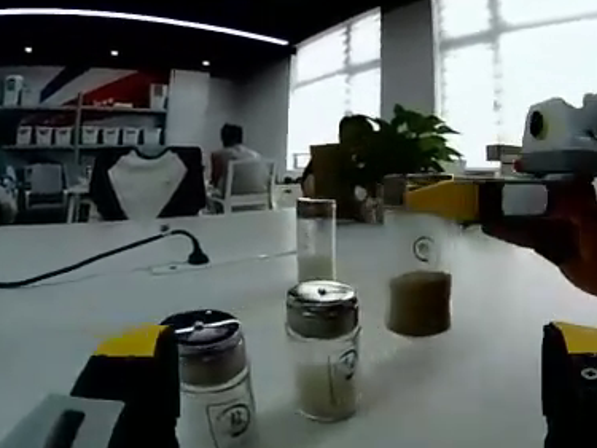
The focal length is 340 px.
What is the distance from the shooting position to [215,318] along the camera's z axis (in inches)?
6.34

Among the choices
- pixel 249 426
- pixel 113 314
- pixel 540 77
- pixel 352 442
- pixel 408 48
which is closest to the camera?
pixel 249 426

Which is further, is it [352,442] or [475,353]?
[475,353]

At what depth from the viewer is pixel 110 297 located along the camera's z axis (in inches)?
15.24

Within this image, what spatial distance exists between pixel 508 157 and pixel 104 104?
4.86m

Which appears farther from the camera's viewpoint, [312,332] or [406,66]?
[406,66]

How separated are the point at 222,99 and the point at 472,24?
159.61 inches

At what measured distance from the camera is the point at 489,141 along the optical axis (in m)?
2.19

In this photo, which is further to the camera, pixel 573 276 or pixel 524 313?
pixel 524 313

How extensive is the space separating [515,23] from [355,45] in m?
1.84

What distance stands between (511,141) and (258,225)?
6.737ft

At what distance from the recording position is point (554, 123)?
0.620 ft

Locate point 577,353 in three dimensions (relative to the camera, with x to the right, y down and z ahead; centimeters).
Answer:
(7.6, 4.1, 6.6)

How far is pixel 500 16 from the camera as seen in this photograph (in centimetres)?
188.1

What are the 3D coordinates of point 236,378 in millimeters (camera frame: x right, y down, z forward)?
(-31, 72, 143)

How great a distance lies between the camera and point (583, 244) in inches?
7.27

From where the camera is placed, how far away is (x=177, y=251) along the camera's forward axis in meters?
0.64

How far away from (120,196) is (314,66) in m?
3.48

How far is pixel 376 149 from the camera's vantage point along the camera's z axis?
0.96m

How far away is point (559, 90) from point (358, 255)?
2160 mm

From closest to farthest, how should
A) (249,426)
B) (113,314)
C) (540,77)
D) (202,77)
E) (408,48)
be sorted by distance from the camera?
(249,426), (113,314), (540,77), (408,48), (202,77)

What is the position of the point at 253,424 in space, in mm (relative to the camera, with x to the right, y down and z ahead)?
(-28, 104, 151)

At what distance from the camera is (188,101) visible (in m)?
4.81
